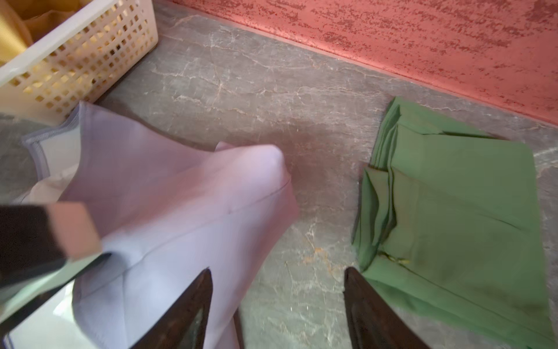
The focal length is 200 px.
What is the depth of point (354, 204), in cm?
26.3
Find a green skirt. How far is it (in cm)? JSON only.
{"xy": [452, 211], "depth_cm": 23.5}
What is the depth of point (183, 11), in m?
0.362
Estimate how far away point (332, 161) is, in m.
0.281
